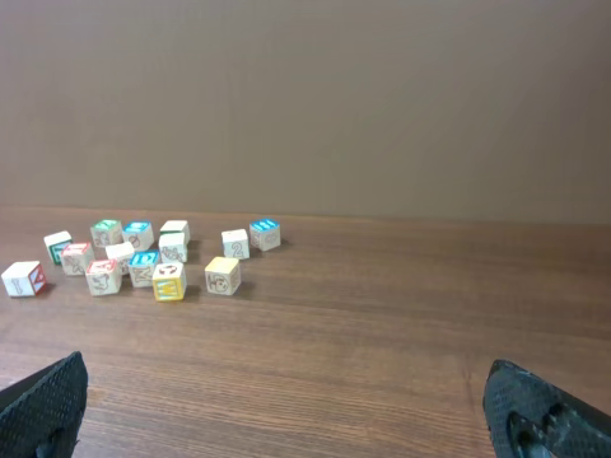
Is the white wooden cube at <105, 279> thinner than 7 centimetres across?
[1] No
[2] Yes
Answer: [2]
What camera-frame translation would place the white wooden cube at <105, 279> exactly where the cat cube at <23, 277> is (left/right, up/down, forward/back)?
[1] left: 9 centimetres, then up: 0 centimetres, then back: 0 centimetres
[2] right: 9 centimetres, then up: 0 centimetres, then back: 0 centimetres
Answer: [1]
